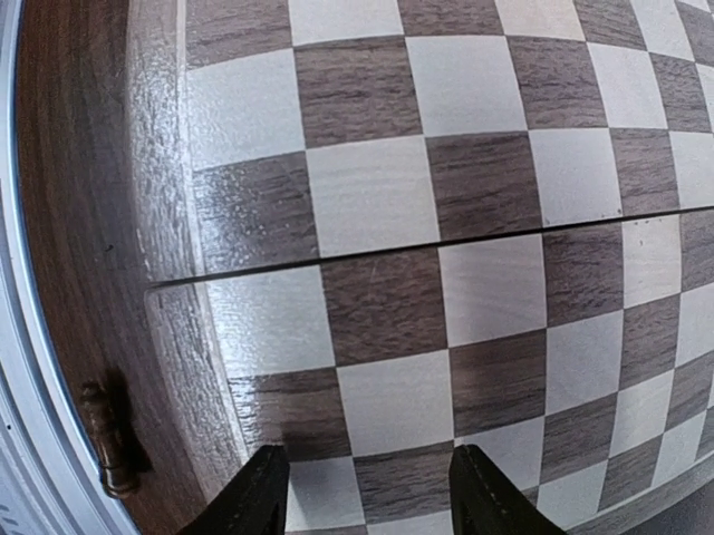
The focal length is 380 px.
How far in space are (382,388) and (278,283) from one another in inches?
1.56

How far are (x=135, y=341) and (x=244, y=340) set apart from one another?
0.058 metres

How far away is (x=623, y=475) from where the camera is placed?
0.360 feet

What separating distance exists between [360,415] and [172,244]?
6.9 centimetres

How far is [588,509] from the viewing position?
111mm

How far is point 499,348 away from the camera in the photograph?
0.328ft

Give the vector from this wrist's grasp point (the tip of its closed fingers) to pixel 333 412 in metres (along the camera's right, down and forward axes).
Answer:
(-0.010, -0.013, 0.007)

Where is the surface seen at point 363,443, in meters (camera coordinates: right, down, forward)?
(0.000, 0.051, 0.101)

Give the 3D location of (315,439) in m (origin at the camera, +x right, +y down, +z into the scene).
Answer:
(-0.014, 0.050, 0.100)

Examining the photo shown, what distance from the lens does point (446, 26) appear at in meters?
0.091

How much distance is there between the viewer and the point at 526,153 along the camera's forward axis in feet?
0.312

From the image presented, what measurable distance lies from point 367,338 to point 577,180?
75 millimetres

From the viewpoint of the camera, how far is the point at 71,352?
119 millimetres

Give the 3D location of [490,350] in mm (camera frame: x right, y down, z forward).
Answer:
(36, 24, 100)

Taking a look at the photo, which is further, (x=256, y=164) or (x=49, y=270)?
(x=49, y=270)

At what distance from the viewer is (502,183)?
3.76 inches

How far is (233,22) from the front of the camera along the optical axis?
8.8 cm

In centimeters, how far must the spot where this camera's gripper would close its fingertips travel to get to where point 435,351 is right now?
3.7

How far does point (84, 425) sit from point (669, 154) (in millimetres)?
252

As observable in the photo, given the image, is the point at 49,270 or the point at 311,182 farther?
the point at 49,270

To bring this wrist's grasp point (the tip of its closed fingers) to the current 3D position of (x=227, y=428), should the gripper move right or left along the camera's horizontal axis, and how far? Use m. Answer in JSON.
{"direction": "left", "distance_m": 0.041}

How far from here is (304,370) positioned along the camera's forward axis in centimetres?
9.8

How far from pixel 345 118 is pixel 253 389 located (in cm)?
7.6

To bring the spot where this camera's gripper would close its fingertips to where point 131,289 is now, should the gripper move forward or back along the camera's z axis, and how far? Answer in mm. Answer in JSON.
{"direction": "forward", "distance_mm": 26}

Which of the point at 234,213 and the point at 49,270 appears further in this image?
the point at 49,270
